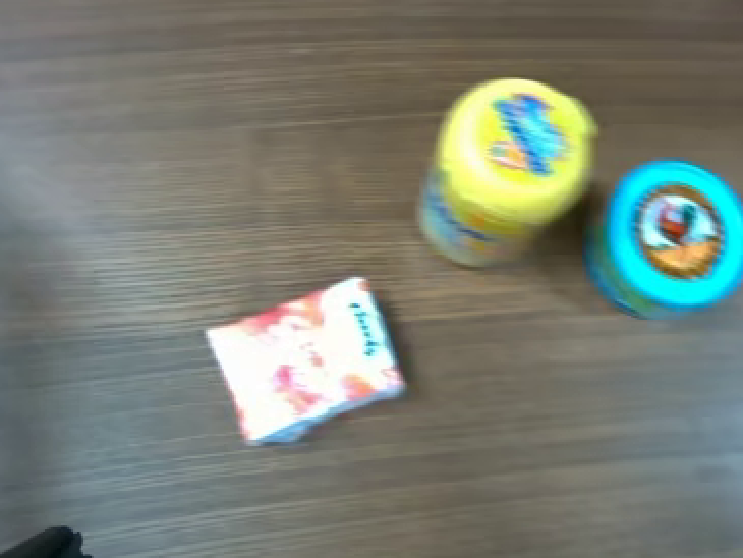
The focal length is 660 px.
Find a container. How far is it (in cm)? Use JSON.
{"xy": [511, 161], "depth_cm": 24.5}
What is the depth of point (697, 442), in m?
0.34
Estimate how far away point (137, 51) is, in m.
0.33
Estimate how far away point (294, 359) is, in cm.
28.1
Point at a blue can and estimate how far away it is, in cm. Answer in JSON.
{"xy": [670, 243], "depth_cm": 31.6}
